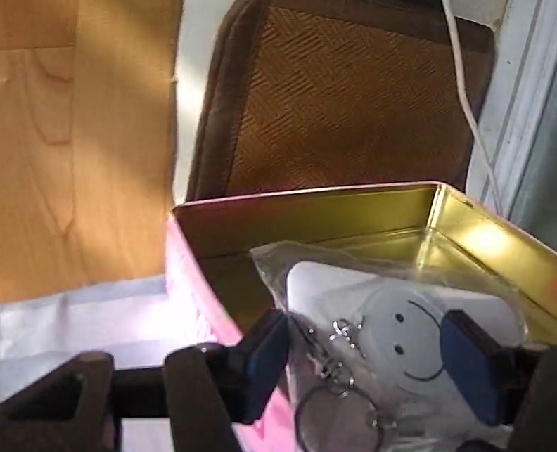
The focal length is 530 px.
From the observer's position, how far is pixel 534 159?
61.3cm

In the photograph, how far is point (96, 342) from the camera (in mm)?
374

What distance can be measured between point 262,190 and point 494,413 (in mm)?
435

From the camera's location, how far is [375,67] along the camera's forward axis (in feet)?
1.672

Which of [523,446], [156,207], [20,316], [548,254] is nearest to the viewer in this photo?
[523,446]

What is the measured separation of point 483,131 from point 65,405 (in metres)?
0.667

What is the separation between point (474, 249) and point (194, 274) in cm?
32.1

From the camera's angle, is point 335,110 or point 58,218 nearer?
point 58,218

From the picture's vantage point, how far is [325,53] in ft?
1.565

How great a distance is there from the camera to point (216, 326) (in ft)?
1.073

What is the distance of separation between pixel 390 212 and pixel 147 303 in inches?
10.69

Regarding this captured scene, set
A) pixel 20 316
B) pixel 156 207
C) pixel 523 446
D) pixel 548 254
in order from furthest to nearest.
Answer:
pixel 156 207
pixel 548 254
pixel 20 316
pixel 523 446

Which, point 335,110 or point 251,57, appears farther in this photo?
point 335,110

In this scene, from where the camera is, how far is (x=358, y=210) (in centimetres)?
53.0

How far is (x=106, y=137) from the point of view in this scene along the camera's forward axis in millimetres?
443

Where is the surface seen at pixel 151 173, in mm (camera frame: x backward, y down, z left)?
(-481, -48, 120)

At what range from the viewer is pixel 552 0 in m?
0.528

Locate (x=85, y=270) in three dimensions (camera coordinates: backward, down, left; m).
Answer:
(-0.466, 0.042, 0.181)

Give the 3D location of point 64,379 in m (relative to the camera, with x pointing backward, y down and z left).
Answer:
(-0.087, 0.028, 0.040)

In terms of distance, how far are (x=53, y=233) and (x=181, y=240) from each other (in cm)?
15.3

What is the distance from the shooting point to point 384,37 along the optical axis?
0.496m

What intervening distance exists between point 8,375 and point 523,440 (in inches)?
13.86
